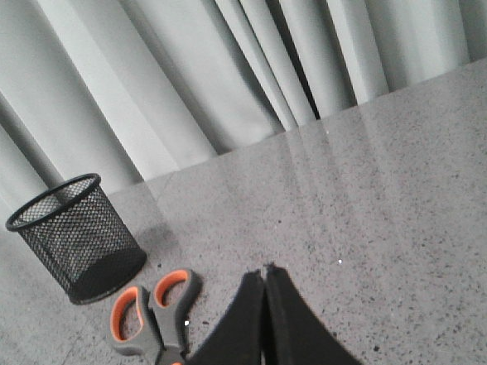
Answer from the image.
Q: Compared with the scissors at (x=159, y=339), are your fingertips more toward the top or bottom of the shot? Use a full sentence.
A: The fingertips are closer to the top edge than the scissors at (x=159, y=339).
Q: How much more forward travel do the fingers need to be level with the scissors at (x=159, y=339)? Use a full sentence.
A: The gripper's remaining advance to be level with the scissors at (x=159, y=339) is 13.2 centimetres.
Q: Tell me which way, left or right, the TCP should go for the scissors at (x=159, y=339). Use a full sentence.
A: To line up with the scissors at (x=159, y=339), the gripper must shift left.
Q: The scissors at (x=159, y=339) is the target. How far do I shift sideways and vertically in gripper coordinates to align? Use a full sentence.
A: Aligning the claw with the scissors at (x=159, y=339) in the gripper frame takes 7.3 centimetres left and 12.6 centimetres down.
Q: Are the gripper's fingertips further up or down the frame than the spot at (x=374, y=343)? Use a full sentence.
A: The gripper's fingertips are further up in the frame.
